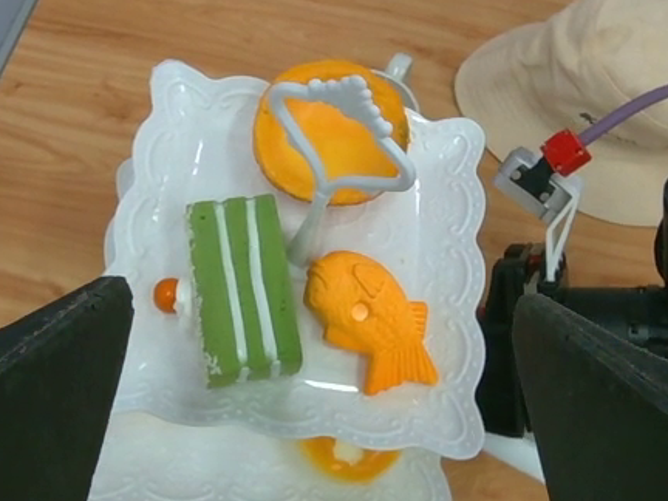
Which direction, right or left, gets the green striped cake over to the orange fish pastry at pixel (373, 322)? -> right
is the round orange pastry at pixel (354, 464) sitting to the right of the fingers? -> yes
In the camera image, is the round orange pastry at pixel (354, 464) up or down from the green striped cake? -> down
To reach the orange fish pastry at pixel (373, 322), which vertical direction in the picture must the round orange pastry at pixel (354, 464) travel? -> up
